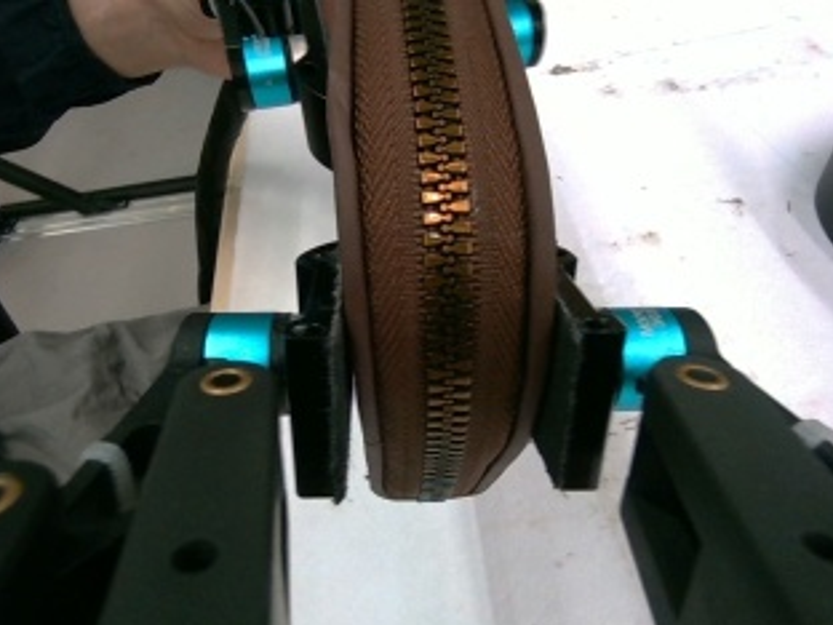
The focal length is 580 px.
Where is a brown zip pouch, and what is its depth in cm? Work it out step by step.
Location: (441, 174)
Edge pixels: (342, 254), (552, 236)
Span in pixels = √((552 - 342)² + (254 - 236)²) = 211 px
True span ≈ 2.9 cm
Distance = focal length · true span / span in pixels = 580 · 2.9 / 211 = 8.0 cm
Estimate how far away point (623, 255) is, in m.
0.272
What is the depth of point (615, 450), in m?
0.209
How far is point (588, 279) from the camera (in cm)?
26.6
